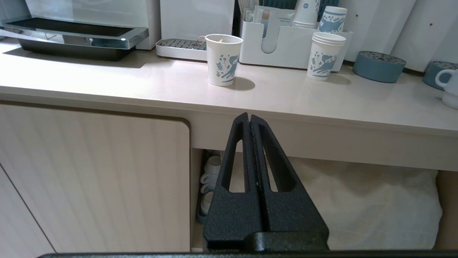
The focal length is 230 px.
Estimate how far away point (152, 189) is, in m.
0.525
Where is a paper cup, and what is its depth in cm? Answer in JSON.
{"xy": [325, 50], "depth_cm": 53.0}
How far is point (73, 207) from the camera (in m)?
0.573
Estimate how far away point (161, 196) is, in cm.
53.8
